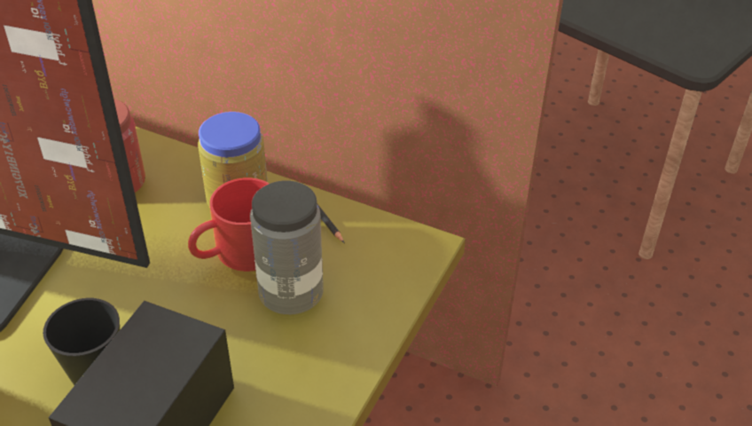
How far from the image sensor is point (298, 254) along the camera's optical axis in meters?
1.01

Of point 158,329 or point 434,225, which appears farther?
point 434,225

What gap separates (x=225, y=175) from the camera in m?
1.14

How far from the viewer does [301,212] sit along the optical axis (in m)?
0.99

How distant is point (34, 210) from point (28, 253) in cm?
15.7

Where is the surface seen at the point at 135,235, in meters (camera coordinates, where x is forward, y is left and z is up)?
(0.971, 0.248, -0.023)

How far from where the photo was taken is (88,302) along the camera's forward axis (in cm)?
99.2

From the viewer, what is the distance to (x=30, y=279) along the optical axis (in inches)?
43.26

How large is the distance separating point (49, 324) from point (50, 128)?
20.9 centimetres

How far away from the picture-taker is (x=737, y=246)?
2.02 meters

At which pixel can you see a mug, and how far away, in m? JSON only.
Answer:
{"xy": [229, 233], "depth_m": 1.086}

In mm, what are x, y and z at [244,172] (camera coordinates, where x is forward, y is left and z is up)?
(1140, 159, 49)

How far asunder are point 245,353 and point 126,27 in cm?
77.2

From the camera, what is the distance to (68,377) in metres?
0.99

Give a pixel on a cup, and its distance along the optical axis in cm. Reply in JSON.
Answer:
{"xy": [80, 334], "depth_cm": 101.1}

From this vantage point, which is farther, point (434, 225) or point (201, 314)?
point (434, 225)

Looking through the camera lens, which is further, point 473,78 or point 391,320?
point 473,78

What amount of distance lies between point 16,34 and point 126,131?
0.34 m

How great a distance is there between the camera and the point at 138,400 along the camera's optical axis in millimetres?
871
